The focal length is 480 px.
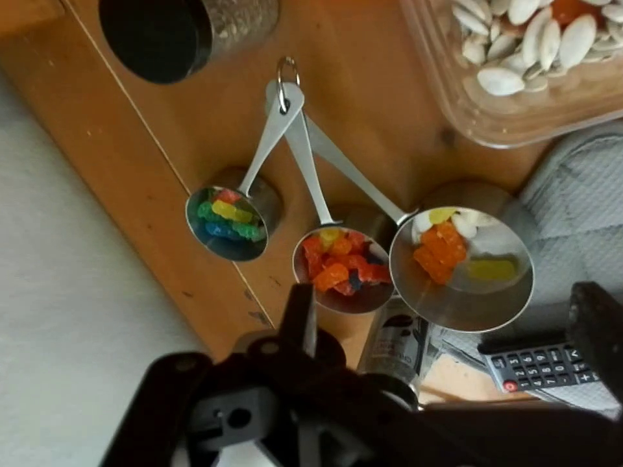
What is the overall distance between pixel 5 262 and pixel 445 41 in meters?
0.33

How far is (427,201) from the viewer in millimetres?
270

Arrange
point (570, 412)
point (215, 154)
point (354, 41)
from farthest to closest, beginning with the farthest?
point (215, 154), point (354, 41), point (570, 412)

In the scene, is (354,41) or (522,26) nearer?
(522,26)

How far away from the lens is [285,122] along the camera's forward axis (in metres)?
0.26

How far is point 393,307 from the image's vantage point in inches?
13.01

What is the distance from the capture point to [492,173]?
0.27m

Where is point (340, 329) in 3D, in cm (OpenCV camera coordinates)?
(2.4, 7.8, 38.1)

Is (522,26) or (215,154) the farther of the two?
(215,154)

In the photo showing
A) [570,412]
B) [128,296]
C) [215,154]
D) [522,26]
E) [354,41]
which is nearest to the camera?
[570,412]

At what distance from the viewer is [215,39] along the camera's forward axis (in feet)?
0.69

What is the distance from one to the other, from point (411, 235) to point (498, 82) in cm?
12.4

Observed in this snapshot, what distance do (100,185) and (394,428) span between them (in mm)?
352

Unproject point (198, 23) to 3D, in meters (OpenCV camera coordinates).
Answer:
(-0.045, -0.085, 0.197)

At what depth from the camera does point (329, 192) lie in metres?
0.31

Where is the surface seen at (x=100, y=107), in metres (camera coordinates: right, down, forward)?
(-0.142, -0.086, 0.340)

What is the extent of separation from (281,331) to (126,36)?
0.15m

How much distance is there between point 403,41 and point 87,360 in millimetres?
328

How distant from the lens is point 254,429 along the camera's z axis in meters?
0.12

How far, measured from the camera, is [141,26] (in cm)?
20.1

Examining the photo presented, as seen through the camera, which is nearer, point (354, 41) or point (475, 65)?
point (475, 65)

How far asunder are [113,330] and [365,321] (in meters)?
0.21

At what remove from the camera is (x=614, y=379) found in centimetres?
12.5
